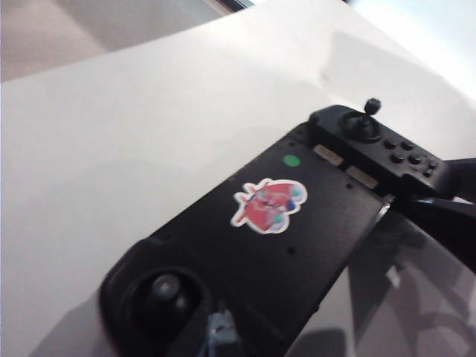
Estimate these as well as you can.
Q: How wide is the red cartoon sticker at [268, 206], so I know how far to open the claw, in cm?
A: Maybe 3.7 cm.
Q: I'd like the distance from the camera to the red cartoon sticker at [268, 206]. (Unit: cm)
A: Its depth is about 18.7 cm.
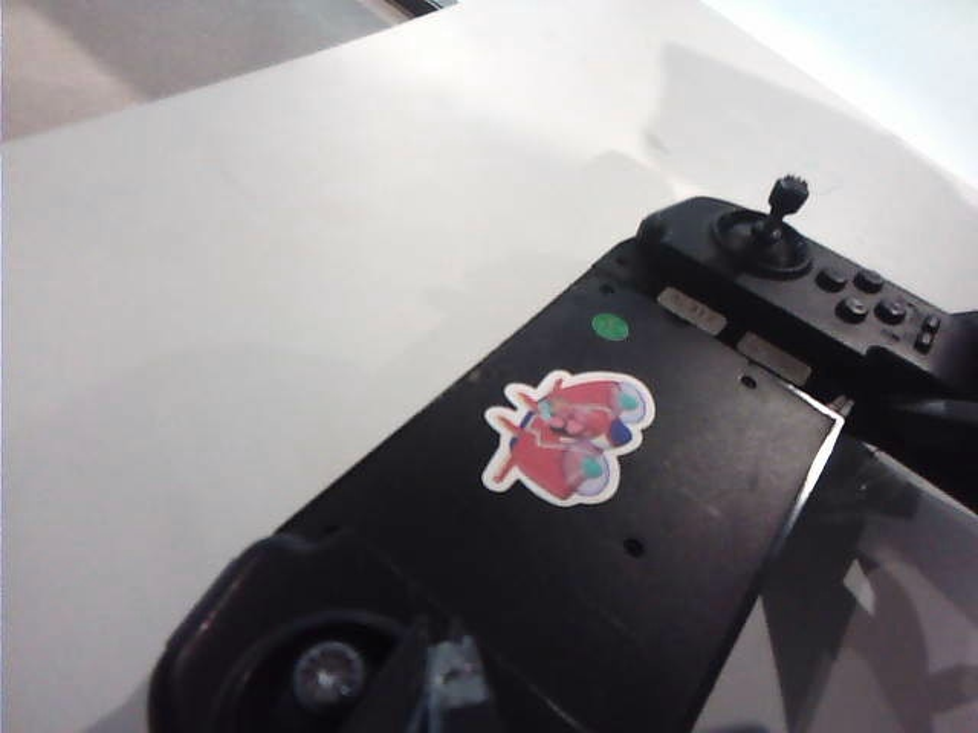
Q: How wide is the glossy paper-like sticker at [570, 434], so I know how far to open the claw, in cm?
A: Maybe 3.4 cm.
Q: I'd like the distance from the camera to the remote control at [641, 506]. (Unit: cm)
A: Its depth is about 15.2 cm.
